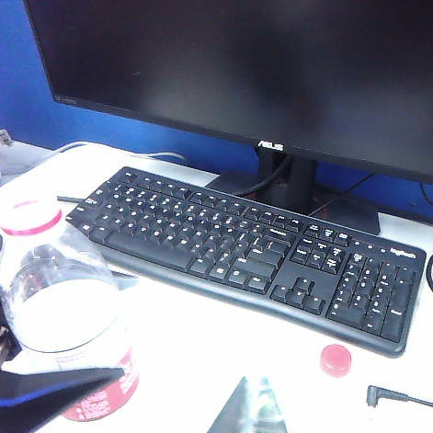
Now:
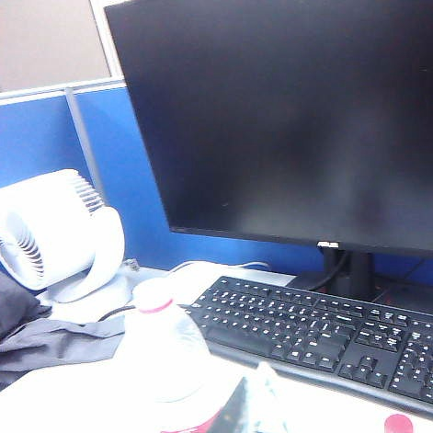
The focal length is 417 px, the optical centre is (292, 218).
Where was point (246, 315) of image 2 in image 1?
[159, 220]
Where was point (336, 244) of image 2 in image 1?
[281, 147]
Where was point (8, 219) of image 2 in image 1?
out of view
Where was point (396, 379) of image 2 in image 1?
[335, 305]
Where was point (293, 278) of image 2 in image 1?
[216, 177]
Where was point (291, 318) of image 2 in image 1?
[216, 228]
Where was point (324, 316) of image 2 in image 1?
[255, 228]
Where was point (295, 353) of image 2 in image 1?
[220, 270]
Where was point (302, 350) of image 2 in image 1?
[229, 267]
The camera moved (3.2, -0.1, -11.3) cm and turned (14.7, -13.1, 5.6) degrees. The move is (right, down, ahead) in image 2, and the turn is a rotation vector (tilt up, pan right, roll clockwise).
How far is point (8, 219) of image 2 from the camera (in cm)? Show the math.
In image 1: out of view, so can't triangulate
Depth by eye ≈ 73.7 cm
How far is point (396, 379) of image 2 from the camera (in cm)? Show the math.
In image 1: (335, 305)
Lens distortion: small
Corrected for the turn = (335, 305) rotated by (-14.7, 13.1, -5.6) degrees = (461, 424)
Disparity in x = 461 - 396 = 65 px
Pixels from centre = 461 - 292 = 169 px
Depth = (focal length · move right - pixels from centre · move ahead) / disparity = (417 · 3.2 - 169 · (-11.3)) / 65 = (1334.4 - (-1909.7)) / 65 = 3244.1 / 65 = 49.9 cm
